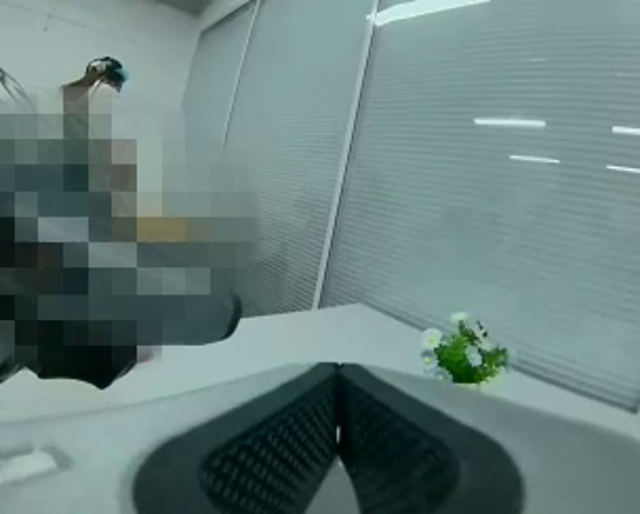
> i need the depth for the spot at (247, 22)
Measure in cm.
183.5
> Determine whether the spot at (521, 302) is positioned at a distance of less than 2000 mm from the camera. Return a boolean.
true
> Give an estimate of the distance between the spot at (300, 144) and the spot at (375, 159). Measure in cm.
45.7
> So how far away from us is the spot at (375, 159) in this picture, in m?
1.102
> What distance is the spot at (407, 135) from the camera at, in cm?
100.4
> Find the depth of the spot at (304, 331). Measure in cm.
81.1
